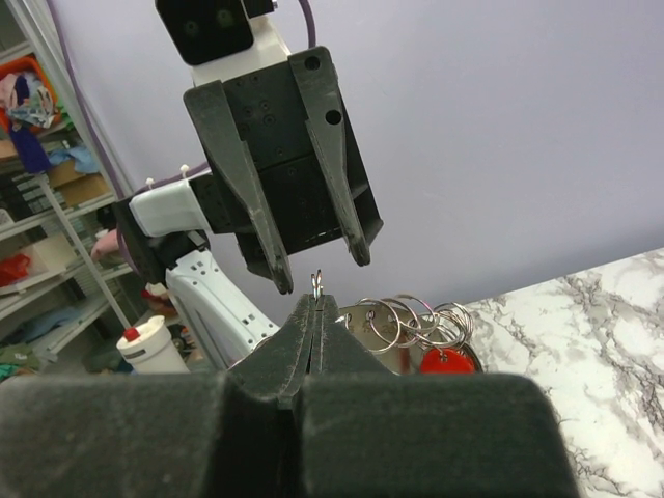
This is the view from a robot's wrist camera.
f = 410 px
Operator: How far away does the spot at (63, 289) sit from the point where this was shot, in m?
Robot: 2.664 m
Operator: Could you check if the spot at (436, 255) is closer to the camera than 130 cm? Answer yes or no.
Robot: yes
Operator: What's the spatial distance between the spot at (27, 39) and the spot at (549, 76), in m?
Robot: 0.823 m
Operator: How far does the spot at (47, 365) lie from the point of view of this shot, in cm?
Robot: 202.5 cm
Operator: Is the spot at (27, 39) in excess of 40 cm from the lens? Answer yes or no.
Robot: yes
